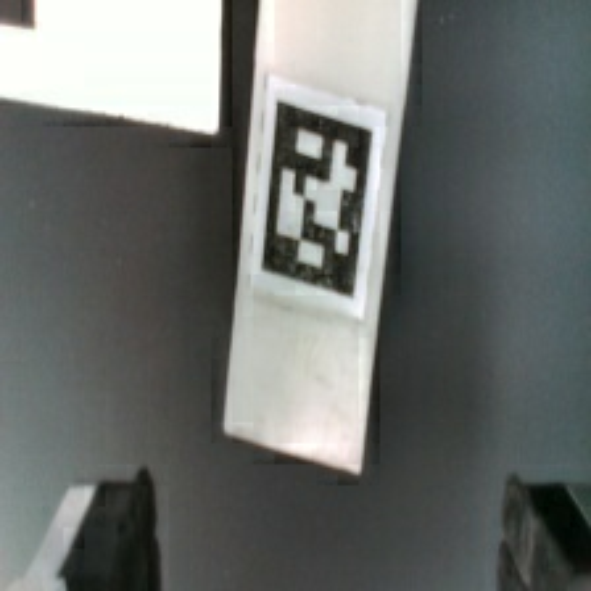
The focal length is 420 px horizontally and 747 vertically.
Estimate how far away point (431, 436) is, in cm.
12.2
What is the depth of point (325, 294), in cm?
8.6
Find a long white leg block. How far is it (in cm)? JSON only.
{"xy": [331, 77], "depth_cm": 8.3}
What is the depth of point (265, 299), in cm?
8.6
